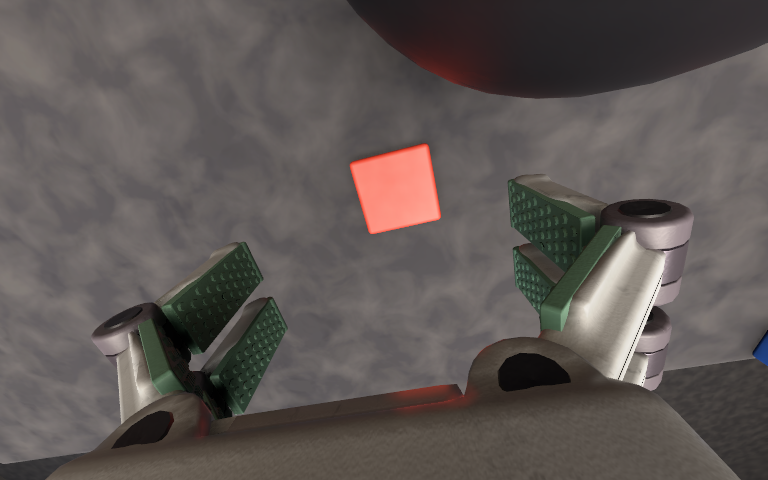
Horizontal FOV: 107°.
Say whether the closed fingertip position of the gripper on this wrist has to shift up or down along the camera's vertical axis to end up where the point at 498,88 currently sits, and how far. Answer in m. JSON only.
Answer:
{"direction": "up", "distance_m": 0.070}

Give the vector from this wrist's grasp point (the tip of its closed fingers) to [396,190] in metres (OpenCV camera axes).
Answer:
(0.011, -0.054, 0.124)

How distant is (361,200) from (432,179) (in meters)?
0.065

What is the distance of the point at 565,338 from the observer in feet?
0.152

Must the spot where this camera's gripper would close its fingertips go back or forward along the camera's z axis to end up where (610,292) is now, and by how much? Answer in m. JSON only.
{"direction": "back", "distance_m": 0.078}

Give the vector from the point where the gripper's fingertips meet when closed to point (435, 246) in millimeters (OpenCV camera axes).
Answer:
(51, -4, 154)

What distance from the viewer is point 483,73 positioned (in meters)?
0.100

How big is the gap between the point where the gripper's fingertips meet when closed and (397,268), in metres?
0.167

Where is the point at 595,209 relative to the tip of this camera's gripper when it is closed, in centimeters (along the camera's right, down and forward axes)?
(5.6, -1.9, -5.4)

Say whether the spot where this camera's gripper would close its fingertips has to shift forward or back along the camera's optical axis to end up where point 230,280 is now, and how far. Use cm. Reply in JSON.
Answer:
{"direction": "back", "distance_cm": 1.7}

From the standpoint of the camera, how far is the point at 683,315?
1.010ft

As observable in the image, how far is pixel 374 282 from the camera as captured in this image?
0.302 metres

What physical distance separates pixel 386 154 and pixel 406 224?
6.6 centimetres

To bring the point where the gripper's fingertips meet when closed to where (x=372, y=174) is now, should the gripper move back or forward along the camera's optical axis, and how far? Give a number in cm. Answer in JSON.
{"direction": "forward", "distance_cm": 11.9}

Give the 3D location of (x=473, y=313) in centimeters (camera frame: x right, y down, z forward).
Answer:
(9.9, 8.1, 31.5)

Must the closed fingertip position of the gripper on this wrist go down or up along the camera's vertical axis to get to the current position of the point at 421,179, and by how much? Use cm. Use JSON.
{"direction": "up", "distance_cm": 6.3}

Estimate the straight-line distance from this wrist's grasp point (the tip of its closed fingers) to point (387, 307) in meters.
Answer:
0.197

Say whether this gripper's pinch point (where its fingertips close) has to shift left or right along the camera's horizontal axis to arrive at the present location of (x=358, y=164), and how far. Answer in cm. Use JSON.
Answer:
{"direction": "left", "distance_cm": 2.2}

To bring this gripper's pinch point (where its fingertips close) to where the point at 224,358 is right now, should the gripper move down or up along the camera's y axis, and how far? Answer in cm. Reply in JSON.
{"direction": "down", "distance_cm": 3.3}
